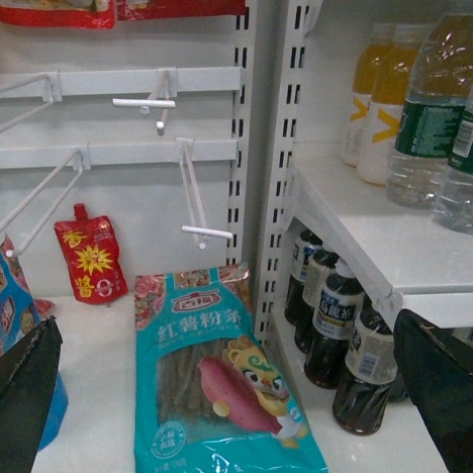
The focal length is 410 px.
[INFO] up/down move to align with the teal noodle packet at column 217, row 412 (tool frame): down: 13 inches
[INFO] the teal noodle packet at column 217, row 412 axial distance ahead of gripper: 9 inches
